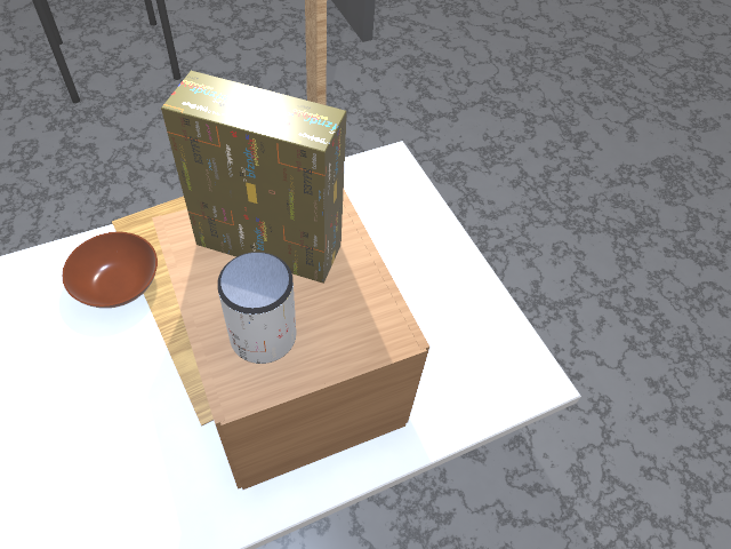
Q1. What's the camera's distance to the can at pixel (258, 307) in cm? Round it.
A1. 60 cm

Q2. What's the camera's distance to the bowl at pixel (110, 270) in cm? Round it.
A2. 100 cm

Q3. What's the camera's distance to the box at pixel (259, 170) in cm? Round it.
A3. 63 cm

